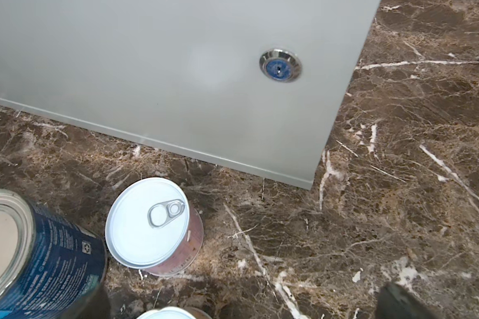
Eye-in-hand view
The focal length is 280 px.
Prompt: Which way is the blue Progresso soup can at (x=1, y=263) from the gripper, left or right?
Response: left

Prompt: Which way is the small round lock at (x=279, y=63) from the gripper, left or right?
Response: right

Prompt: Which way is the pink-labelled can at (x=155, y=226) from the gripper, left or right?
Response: left

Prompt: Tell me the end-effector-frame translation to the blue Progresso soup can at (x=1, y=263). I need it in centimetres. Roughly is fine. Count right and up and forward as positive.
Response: -17, -7, 8

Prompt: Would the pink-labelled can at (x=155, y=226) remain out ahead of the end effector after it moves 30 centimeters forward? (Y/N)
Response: N

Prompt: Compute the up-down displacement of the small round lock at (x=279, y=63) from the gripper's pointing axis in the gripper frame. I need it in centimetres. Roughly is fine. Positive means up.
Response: 5

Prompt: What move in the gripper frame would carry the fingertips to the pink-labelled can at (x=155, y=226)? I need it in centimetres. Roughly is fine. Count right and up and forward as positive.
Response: -8, -9, 13

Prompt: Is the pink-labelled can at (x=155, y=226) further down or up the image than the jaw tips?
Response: up

